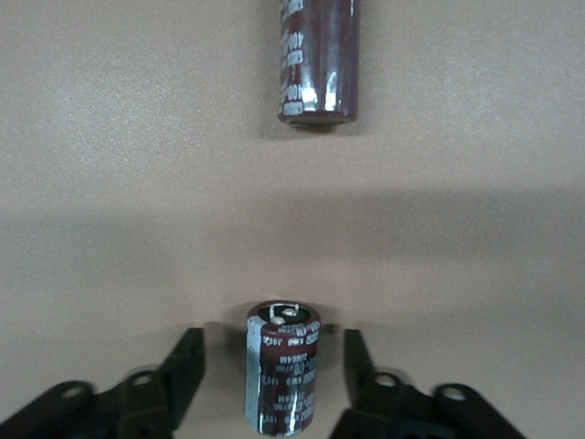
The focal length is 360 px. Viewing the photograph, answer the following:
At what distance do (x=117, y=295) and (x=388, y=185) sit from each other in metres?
0.129

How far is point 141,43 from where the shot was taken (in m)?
0.141

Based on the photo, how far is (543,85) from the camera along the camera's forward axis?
5.70 inches

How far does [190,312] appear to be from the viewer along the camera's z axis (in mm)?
158

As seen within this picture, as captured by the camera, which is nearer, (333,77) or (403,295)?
(333,77)

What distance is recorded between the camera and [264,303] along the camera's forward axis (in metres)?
0.155

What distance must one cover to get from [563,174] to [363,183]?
0.086 metres

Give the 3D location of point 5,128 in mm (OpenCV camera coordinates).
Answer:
(-120, -39, 145)

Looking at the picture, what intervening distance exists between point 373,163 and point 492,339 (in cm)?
9.9

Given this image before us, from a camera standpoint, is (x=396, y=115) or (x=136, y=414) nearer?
(x=136, y=414)

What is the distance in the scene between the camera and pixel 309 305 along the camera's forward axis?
158 millimetres

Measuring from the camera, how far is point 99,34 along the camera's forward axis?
14.0 centimetres

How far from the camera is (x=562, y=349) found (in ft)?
0.535

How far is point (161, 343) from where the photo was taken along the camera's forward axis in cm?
16.1

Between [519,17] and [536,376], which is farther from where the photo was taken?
[536,376]

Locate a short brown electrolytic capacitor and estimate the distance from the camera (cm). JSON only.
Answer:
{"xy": [282, 379], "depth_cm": 13.3}

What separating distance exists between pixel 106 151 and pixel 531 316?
0.201m

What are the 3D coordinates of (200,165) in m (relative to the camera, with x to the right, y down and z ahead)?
(-0.040, -0.024, 0.148)
